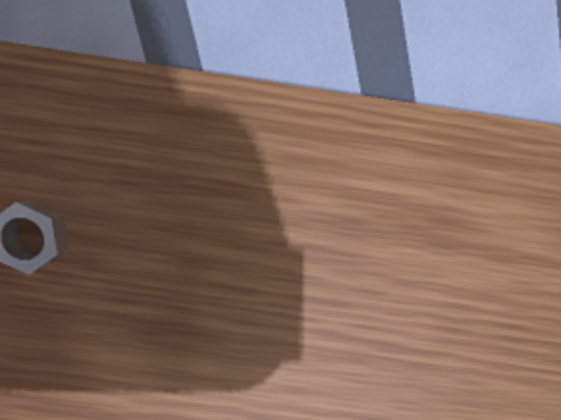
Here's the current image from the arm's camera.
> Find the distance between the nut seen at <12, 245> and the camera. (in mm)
about 99 mm
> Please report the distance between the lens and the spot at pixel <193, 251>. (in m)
about 0.105 m
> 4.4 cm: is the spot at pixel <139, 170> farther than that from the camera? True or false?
true
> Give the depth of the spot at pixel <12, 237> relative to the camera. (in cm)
about 10.0 cm
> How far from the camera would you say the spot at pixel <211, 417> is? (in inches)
about 4.3 in
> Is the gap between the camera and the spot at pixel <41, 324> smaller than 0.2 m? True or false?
true
